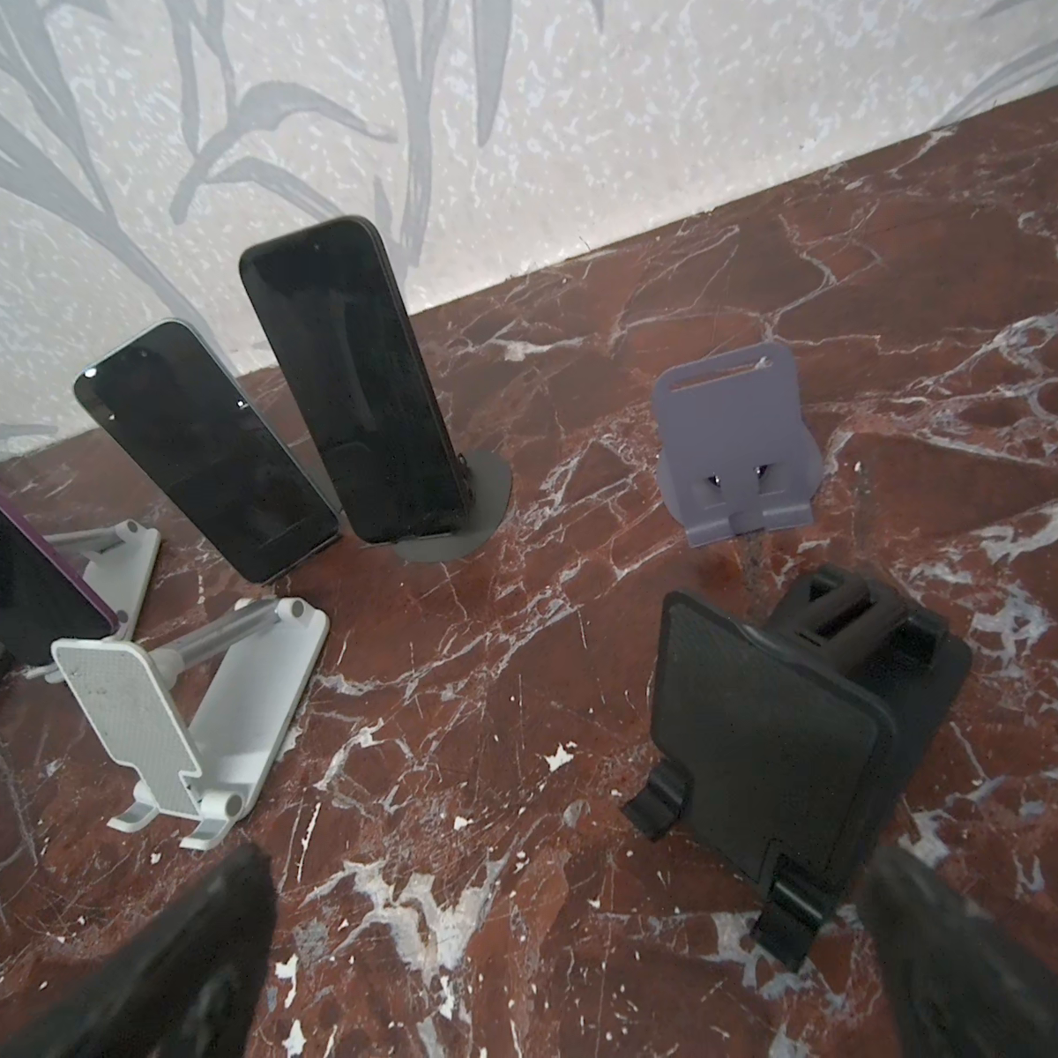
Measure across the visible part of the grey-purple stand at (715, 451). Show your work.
Physical size ≈ 6.6 cm
Edge pixels: (658, 467), (808, 427)
Size in pixels = √((808 − 658)² + (467 − 427)²) = 155 px
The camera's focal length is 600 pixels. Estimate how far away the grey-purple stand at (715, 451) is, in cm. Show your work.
Depth = focal length × physical size ÷ size in pixels = 600 × 6.6 ÷ 155 = 25.5 cm
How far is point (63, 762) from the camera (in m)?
0.366
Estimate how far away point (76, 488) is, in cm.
57.0
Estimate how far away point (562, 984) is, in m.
0.215
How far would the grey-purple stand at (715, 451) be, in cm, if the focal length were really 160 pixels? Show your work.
Depth = focal length × physical size ÷ size in pixels = 160 × 6.6 ÷ 155 = 6.8 cm
